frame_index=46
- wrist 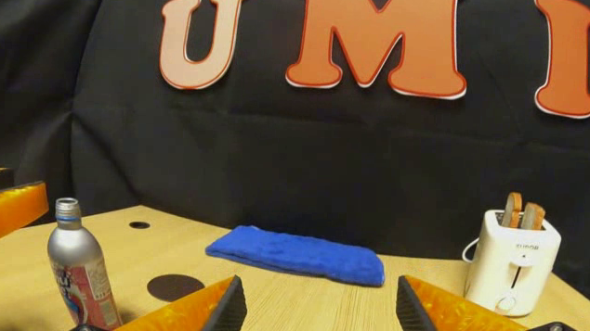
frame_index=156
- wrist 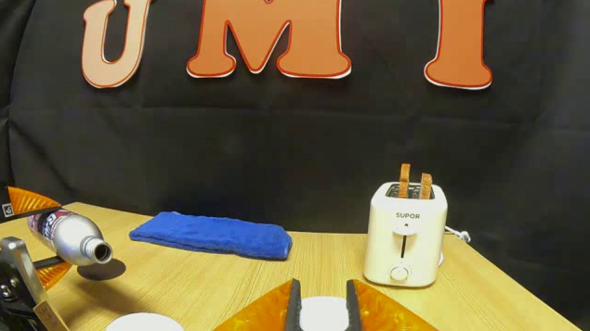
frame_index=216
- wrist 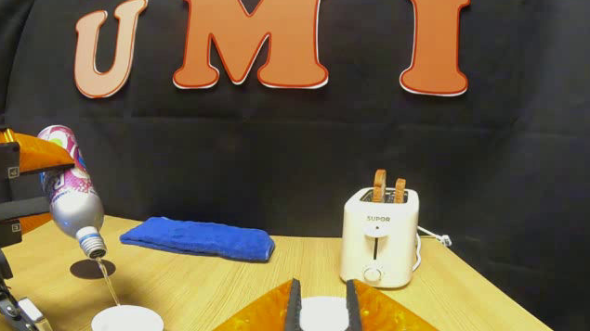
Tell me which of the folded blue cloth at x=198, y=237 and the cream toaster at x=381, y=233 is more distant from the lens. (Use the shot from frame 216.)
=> folded blue cloth
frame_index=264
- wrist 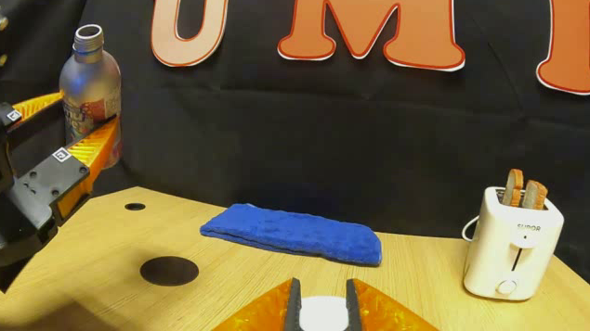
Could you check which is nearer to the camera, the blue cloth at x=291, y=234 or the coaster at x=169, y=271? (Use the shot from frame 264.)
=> coaster
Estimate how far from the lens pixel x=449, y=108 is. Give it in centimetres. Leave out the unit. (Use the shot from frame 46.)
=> 51.6
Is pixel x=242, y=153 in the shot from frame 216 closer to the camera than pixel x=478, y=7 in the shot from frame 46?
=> No.
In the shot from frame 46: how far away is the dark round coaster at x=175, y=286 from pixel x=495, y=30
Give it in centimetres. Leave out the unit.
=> 81.1
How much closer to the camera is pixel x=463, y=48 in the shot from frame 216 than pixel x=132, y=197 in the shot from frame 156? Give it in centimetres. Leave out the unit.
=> 23.6
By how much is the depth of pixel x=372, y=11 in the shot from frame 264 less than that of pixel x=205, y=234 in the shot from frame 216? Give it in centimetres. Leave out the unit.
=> 18.1
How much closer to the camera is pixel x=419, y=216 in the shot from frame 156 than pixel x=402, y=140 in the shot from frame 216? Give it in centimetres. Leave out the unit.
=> 21.5
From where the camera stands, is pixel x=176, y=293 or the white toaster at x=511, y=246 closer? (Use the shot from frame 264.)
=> white toaster at x=511, y=246
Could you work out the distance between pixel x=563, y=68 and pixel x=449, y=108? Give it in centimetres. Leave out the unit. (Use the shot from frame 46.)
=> 28.3
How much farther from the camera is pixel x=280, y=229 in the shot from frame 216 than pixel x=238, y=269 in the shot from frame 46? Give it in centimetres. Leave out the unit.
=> 18.8
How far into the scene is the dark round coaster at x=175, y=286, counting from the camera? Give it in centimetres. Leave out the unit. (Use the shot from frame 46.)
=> 44.4
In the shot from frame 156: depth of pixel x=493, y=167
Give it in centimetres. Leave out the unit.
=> 56.1
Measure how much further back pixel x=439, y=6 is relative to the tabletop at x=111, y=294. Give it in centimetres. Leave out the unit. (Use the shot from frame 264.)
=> 9.7
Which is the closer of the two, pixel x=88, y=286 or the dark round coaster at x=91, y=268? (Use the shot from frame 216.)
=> pixel x=88, y=286
